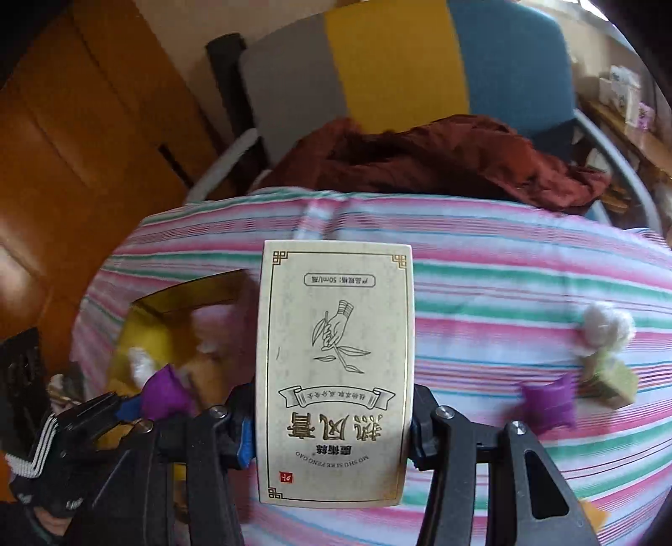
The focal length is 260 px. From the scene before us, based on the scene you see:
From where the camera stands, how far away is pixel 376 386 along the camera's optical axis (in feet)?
0.259

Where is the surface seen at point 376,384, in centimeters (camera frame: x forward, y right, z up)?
(7.9, 1.5, -3.0)

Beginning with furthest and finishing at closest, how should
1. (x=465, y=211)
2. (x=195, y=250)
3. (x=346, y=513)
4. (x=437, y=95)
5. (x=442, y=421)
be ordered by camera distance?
(x=437, y=95) > (x=195, y=250) > (x=465, y=211) > (x=346, y=513) > (x=442, y=421)

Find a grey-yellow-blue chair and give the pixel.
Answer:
(399,67)

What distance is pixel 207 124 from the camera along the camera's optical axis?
1.079 meters

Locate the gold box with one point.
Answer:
[168, 307]

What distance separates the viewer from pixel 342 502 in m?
0.070

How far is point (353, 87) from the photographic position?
603mm

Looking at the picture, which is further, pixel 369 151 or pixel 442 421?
pixel 369 151

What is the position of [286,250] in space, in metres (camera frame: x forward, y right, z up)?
(0.087, -0.015, 0.015)

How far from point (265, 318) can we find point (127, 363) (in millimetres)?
406

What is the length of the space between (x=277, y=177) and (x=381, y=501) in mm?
558

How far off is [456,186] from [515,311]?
22.4 centimetres

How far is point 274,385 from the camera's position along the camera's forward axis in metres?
0.078

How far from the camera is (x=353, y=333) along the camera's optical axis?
0.270 feet

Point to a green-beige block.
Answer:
(613, 380)

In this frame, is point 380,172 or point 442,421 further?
point 380,172

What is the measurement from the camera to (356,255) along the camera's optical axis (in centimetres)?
8.7

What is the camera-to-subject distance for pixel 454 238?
27.0cm

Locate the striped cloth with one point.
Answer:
(504, 294)

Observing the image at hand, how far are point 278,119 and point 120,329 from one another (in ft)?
2.766

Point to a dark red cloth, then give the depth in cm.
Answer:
(441,160), 34.1 cm
